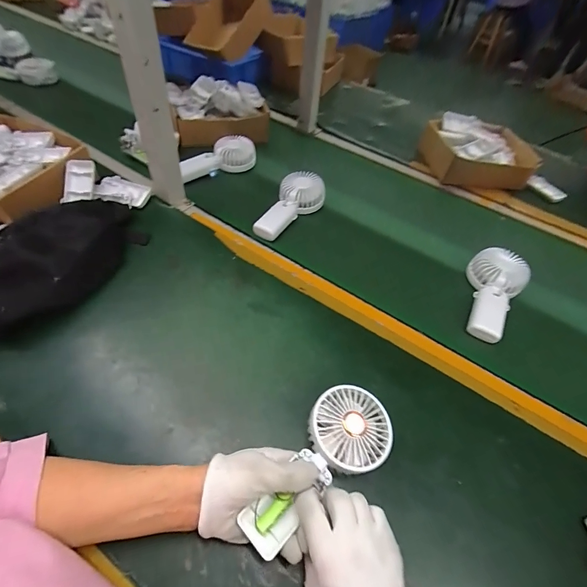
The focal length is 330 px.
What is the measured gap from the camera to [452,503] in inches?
14.50

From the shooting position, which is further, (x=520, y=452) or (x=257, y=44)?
(x=257, y=44)

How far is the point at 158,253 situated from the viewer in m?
0.536

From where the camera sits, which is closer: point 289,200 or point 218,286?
point 218,286

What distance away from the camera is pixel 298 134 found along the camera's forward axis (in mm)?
835

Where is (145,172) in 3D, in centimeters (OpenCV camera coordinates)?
(-30.8, -25.2, 69.3)

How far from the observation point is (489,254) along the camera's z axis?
21.90 inches

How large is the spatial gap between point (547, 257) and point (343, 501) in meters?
0.651

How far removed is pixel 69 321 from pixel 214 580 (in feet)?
1.131

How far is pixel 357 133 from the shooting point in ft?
2.912

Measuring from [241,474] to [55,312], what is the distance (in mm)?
329

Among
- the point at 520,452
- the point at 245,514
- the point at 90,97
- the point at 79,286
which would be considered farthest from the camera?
the point at 90,97

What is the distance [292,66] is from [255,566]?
1128 mm

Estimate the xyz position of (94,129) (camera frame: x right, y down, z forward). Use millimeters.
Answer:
(-525, -435, 883)

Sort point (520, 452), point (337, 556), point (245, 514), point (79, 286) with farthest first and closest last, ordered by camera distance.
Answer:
point (79, 286) > point (520, 452) > point (245, 514) > point (337, 556)

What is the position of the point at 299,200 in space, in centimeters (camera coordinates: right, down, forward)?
(1.1, -17.5, 62.9)

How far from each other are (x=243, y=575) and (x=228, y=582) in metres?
0.014

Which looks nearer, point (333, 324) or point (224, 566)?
point (224, 566)

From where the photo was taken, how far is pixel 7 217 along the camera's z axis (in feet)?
1.702

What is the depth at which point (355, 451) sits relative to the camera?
34.4cm

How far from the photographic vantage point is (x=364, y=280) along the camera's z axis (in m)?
0.596

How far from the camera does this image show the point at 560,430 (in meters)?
0.412

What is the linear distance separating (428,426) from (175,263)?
0.423 m
